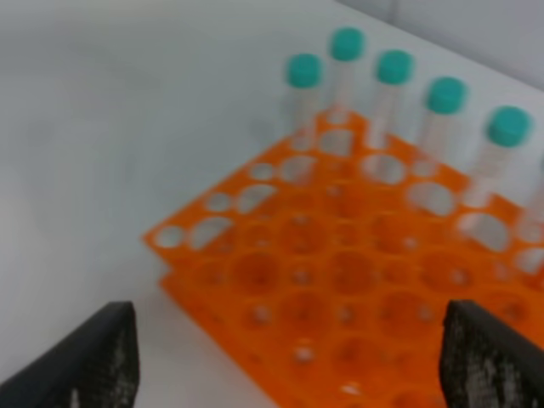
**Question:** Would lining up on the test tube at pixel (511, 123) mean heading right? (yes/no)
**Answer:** Yes.

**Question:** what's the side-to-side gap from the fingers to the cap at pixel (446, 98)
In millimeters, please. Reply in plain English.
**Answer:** The left/right displacement of the cap at pixel (446, 98) relative to the tool tip is 95 mm to the right.

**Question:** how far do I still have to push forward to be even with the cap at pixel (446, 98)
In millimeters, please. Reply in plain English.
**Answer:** The approach-axis offset between the TCP and the cap at pixel (446, 98) is 177 mm.

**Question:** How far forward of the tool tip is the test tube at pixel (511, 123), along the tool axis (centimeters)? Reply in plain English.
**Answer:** In the gripper's forward direction, the gap from the tips to the test tube at pixel (511, 123) measures 16.0 cm.

